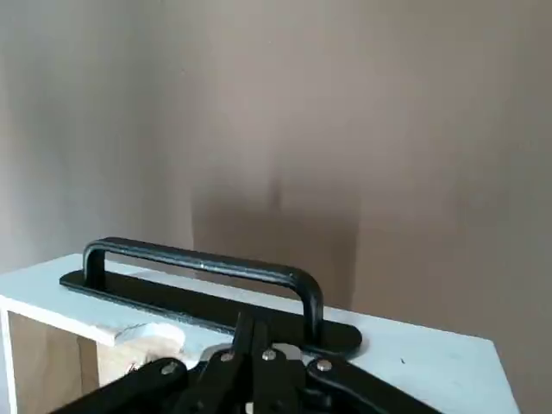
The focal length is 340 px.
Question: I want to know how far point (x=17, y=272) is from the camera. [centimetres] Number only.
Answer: 24.3

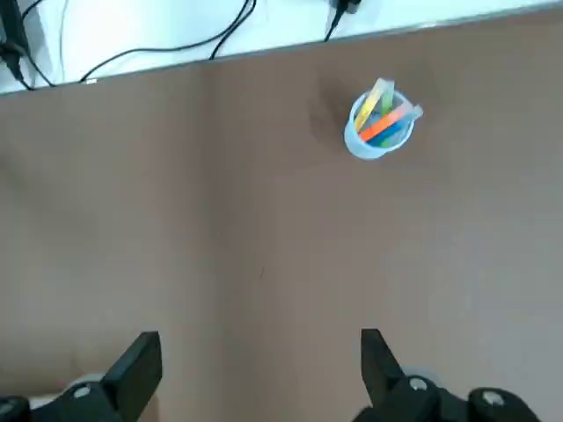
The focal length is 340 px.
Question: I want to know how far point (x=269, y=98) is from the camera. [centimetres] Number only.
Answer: 58.6

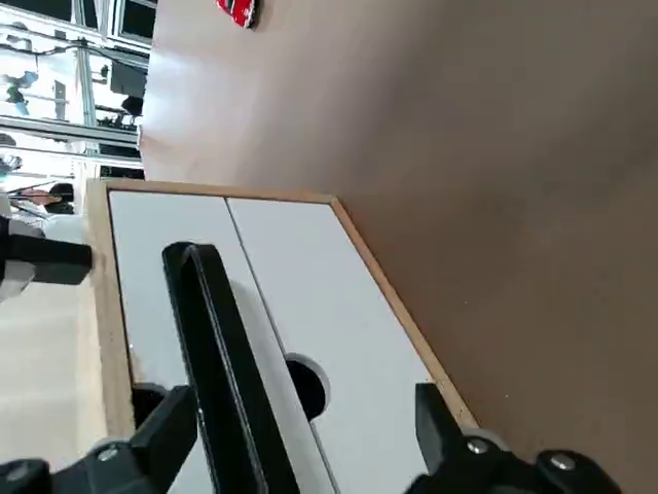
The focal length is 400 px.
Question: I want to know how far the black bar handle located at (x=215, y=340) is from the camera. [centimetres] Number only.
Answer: 19.7

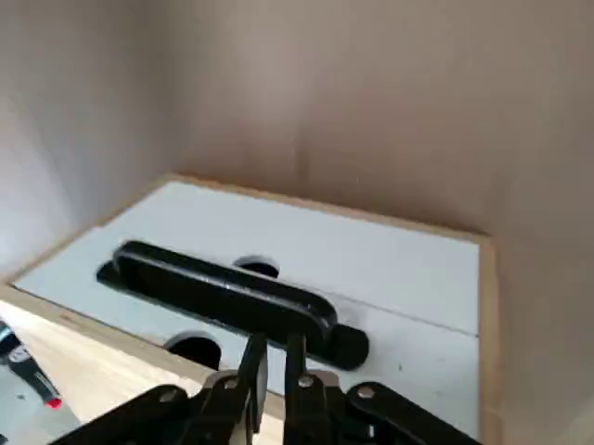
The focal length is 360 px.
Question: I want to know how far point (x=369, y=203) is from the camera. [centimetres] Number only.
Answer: 33.7

